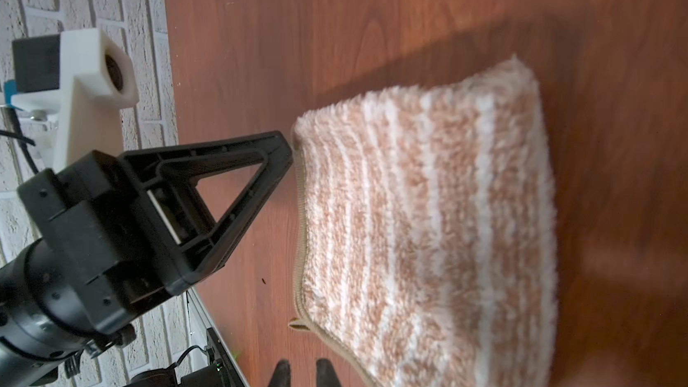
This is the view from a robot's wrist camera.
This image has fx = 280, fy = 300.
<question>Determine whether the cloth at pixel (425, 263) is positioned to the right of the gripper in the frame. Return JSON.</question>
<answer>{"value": true}</answer>
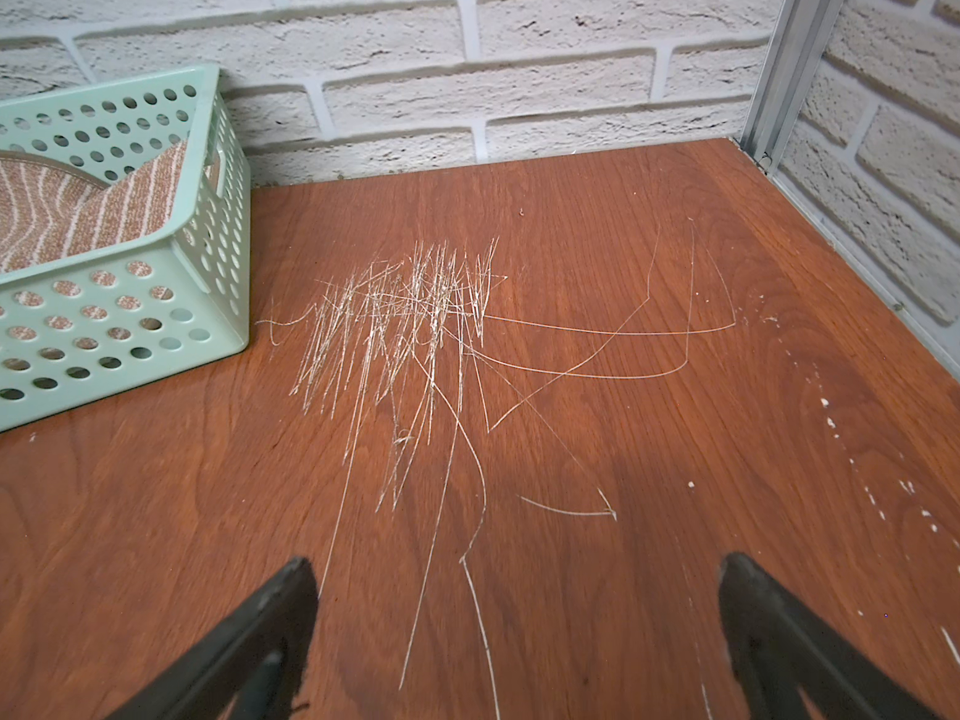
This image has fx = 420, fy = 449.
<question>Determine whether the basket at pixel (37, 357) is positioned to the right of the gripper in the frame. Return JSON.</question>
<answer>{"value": false}</answer>
